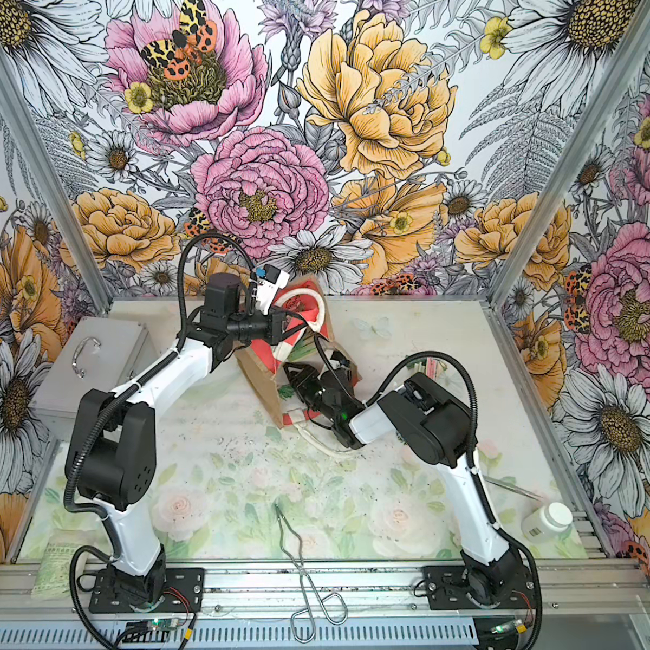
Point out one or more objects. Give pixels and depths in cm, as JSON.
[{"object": "silver aluminium case", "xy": [119, 350], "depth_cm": 91.4}]
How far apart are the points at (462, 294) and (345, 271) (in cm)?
39.2
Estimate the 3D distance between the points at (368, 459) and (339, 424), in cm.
12.8
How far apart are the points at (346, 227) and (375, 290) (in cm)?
25.8
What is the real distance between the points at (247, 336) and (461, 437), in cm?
39.6
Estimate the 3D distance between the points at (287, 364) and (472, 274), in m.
0.637
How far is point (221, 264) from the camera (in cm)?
117.5
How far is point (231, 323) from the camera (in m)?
0.749
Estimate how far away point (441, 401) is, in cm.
63.4
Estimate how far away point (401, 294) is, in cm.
128.2
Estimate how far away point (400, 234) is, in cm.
110.3
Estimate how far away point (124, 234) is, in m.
1.101
